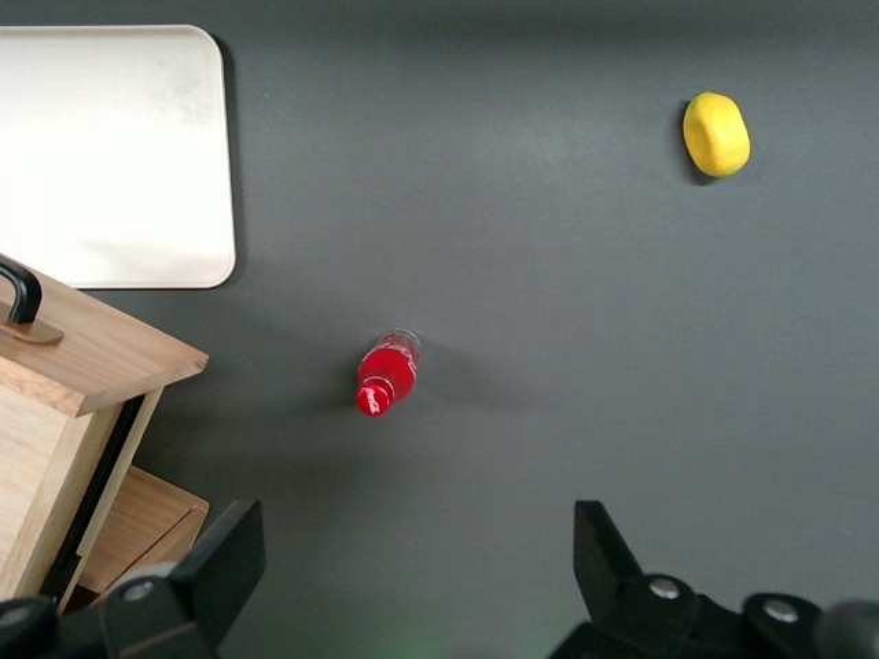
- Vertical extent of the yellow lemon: 5.9 centimeters.
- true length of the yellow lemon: 8.4 centimeters.
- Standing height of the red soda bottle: 18.7 centimeters.
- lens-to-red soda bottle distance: 45.3 centimeters.
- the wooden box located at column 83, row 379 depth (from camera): 30.5 centimeters.
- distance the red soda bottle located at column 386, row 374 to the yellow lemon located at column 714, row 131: 38.6 centimeters.
